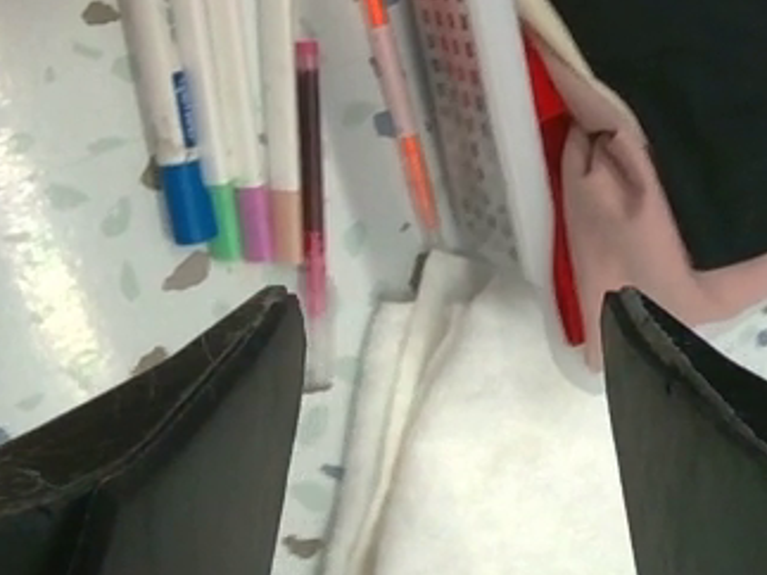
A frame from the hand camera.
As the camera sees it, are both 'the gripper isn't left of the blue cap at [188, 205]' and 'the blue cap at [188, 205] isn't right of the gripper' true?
yes
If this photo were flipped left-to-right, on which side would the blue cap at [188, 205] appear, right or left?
right
